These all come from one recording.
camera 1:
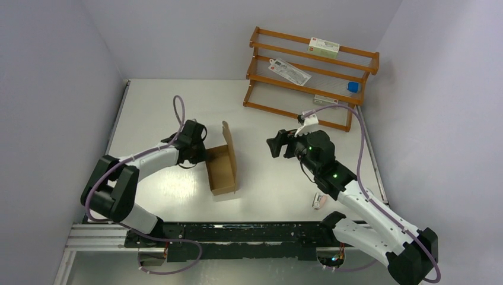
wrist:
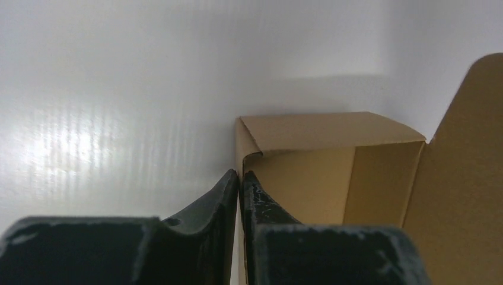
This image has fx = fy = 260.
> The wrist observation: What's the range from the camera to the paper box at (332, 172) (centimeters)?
19.1 centimeters
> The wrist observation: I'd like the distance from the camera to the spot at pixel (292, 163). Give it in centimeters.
18.0 centimeters
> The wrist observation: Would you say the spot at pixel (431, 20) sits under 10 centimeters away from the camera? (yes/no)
no
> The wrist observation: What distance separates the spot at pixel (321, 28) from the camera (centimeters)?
15.2 centimeters
